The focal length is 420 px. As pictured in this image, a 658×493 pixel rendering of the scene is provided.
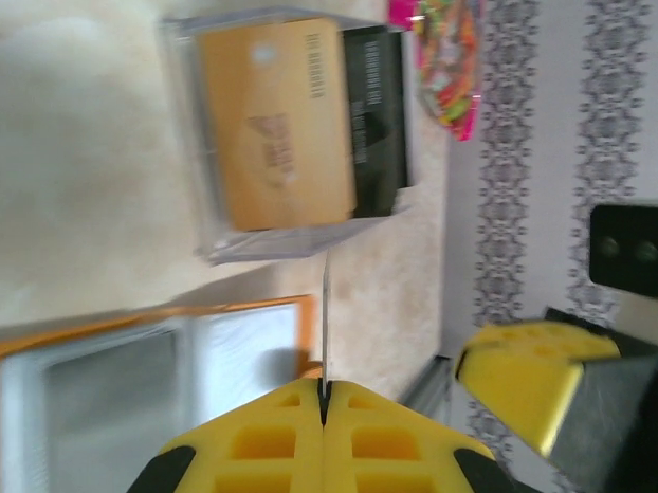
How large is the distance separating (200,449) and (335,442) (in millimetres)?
21

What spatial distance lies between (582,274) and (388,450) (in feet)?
2.14

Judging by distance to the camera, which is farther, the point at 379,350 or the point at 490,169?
the point at 490,169

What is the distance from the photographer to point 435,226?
1.877 ft

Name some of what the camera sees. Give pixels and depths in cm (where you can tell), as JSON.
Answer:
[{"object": "clear box", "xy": [185, 131]}, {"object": "black card", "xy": [376, 121], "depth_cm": 20.0}, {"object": "orange card", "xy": [275, 121], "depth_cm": 17.9}]

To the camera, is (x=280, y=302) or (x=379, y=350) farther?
(x=379, y=350)

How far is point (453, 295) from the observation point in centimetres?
70.3

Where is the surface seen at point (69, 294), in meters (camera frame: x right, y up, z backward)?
(-0.089, -0.016, -0.139)

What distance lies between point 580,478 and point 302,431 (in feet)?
0.46

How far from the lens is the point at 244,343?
203mm

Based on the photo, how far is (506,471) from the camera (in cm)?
68.0

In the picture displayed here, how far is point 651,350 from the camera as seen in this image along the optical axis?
163 mm

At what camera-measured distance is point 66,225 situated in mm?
137

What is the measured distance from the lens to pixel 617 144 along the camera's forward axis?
0.58 m

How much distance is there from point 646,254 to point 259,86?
0.18m

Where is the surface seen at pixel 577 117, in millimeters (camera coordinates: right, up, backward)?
(358, 185, -603)

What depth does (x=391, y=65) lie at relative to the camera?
0.665ft

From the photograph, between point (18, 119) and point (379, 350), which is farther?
point (379, 350)
